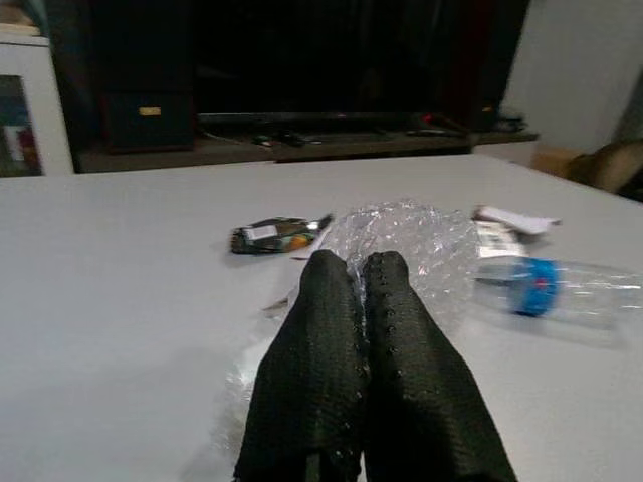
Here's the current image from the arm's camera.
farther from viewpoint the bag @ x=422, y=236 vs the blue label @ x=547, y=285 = the blue label
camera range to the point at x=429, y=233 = 13.0 cm
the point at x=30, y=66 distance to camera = 86.8 cm
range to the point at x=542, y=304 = 33.8 cm
